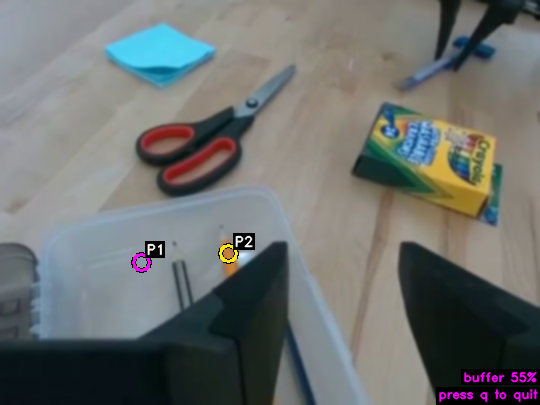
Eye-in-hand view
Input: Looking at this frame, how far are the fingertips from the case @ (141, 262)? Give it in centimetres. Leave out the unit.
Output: 17.7
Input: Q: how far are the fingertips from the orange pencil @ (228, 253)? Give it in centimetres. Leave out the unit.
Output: 14.7
